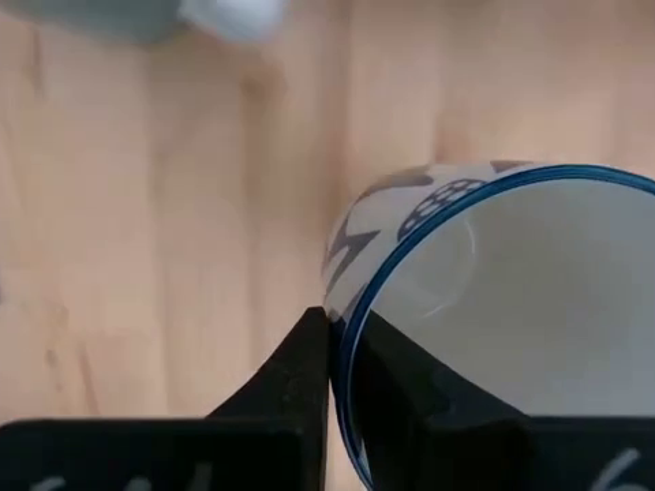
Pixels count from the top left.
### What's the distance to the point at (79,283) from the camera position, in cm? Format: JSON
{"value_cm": 22.1}

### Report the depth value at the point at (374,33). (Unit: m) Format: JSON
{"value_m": 0.206}

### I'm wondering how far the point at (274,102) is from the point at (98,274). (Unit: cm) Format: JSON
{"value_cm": 12.5}

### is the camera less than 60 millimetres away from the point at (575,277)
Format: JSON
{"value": false}

